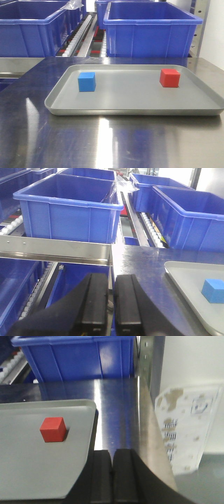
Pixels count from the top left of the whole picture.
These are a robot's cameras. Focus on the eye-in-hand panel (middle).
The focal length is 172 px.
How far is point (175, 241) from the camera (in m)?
0.643
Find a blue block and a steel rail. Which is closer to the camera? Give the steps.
Blue block: pixel (213, 290), depth ≈ 33.4 cm
Steel rail: pixel (56, 250), depth ≈ 63.8 cm
Comparison: 33.4 < 63.8
Closer to the camera: blue block
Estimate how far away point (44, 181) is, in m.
0.758
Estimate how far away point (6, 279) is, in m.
1.230
